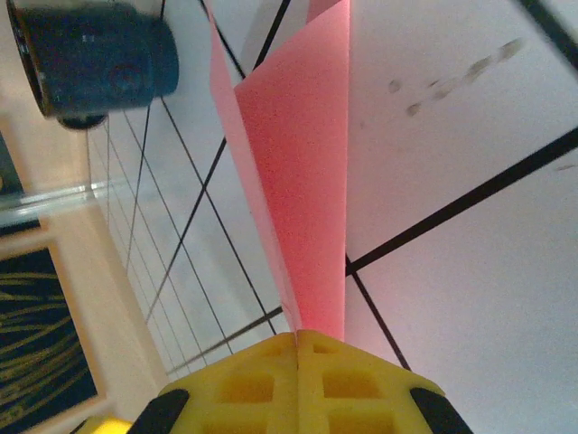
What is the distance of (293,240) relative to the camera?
0.537 ft

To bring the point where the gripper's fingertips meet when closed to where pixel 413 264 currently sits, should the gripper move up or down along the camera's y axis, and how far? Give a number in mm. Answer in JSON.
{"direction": "up", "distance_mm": 19}

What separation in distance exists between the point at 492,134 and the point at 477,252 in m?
0.034

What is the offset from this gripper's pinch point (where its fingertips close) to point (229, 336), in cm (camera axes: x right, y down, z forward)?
(-5.2, 6.4, 21.0)

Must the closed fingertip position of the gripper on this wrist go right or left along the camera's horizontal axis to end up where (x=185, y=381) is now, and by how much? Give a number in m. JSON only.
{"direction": "left", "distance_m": 0.022}

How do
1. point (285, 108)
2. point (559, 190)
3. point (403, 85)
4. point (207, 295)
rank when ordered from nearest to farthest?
1. point (559, 190)
2. point (403, 85)
3. point (285, 108)
4. point (207, 295)

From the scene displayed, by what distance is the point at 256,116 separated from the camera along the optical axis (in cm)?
16.0

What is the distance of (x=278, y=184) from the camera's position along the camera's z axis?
0.162 metres

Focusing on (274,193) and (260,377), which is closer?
(260,377)

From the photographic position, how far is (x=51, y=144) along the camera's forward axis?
1.994 feet

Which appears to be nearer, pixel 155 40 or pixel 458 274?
pixel 458 274

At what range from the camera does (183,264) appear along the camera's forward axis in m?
0.350

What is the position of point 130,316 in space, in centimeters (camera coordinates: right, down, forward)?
(-32.0, 19.4, 71.6)

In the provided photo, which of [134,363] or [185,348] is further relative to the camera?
[134,363]

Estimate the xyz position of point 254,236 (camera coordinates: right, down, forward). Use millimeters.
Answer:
(-21, 9, 214)

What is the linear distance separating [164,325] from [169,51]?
0.412 m

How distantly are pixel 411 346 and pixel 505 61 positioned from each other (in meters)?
0.101

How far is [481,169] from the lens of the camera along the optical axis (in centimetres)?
9.7

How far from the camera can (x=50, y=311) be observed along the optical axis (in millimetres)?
674

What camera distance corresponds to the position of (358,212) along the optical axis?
0.139m

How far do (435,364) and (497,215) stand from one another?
63 mm

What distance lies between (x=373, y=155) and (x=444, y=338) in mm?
68

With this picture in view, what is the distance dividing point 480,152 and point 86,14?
0.214m

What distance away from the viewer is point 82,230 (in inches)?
29.69

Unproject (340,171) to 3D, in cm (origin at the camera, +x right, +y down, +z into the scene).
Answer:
(2.0, -1.9, 13.9)

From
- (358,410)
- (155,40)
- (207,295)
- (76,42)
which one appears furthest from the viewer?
(207,295)

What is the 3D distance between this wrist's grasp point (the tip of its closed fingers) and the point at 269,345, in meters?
0.014
